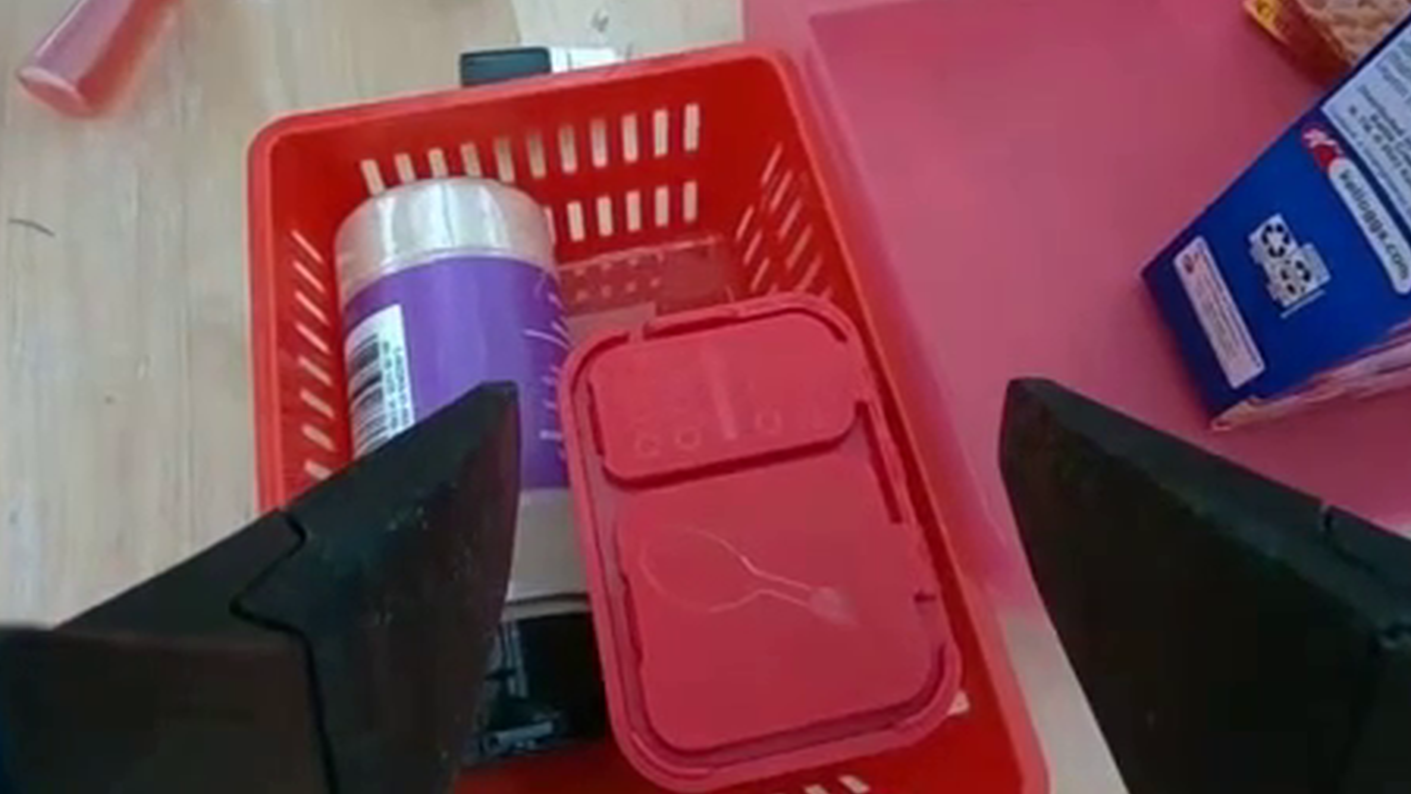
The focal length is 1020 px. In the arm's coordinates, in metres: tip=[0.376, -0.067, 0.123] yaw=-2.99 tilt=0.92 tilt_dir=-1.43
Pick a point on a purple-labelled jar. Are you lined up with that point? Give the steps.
Purple-labelled jar: pixel (421, 356)
Where the gripper would land, going straight down: (731, 526)
Offset right in the picture ≈ -0.054 m
Offset up in the picture ≈ 0.042 m
Picture right, in the arm's axes = (cos(yaw), sin(yaw)) = (cos(-2.99), sin(-2.99)) = (-0.989, -0.151)
Picture up, in the arm's axes = (-sin(yaw), cos(yaw)) = (0.151, -0.989)
Move = offset right × picture right + offset up × picture up = -0.054 × (-0.989, -0.151) + 0.042 × (0.151, -0.989) = (0.060, -0.033) m
New position = tip + move = (0.376, -0.067) + (0.060, -0.033) = (0.436, -0.100) m
Length of the move = √(0.060² + (-0.033)²) = 0.068 m
Lined up (within 0.02 m)? 0.068 ≥ 0.02, so no
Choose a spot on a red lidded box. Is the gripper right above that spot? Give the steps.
Red lidded box: pixel (747, 509)
Where the gripper would land, going straight down: (731, 526)
Offset right in the picture ≈ 0.002 m
Offset up in the picture ≈ 0.002 m
Picture right, in the arm's axes = (cos(yaw), sin(yaw)) = (cos(-2.99), sin(-2.99)) = (-0.989, -0.151)
Picture up, in the arm's axes = (-sin(yaw), cos(yaw)) = (0.151, -0.989)
Move = offset right × picture right + offset up × picture up = 0.002 × (-0.989, -0.151) + 0.002 × (0.151, -0.989) = (-0.002, -0.002) m
New position = tip + move = (0.376, -0.067) + (-0.002, -0.002) = (0.374, -0.069) m
Length of the move = √((-0.002)² + (-0.002)²) = 0.003 m
Lined up (within 0.02 m)? 0.003 < 0.02, so yes
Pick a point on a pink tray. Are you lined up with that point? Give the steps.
Pink tray: pixel (1030, 86)
Where the gripper would land, going straight down: (731, 526)
Offset right in the picture ≈ 0.096 m
Offset up in the picture ≈ 0.149 m
Picture right, in the arm's axes = (cos(yaw), sin(yaw)) = (cos(-2.99), sin(-2.99)) = (-0.989, -0.151)
Picture up, in the arm's axes = (-sin(yaw), cos(yaw)) = (0.151, -0.989)
Move = offset right × picture right + offset up × picture up = 0.096 × (-0.989, -0.151) + 0.149 × (0.151, -0.989) = (-0.072, -0.162) m
New position = tip + move = (0.376, -0.067) + (-0.072, -0.162) = (0.304, -0.229) m
Length of the move = √((-0.072)² + (-0.162)²) = 0.177 m
Lined up (within 0.02 m)? 0.177 ≥ 0.02, so no
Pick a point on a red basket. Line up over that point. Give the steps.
Red basket: pixel (732, 193)
Where the gripper would land, going straight down: (731, 526)
Offset right in the picture ≈ 0.008 m
Offset up in the picture ≈ 0.096 m
Picture right, in the arm's axes = (cos(yaw), sin(yaw)) = (cos(-2.99), sin(-2.99)) = (-0.989, -0.151)
Picture up, in the arm's axes = (-sin(yaw), cos(yaw)) = (0.151, -0.989)
Move = offset right × picture right + offset up × picture up = 0.008 × (-0.989, -0.151) + 0.096 × (0.151, -0.989) = (0.007, -0.096) m
New position = tip + move = (0.376, -0.067) + (0.007, -0.096) = (0.383, -0.163) m
Length of the move = √(0.007² + (-0.096)²) = 0.096 m
Lined up before moving (within 0.02 m)? 0.096 ≥ 0.02, so no
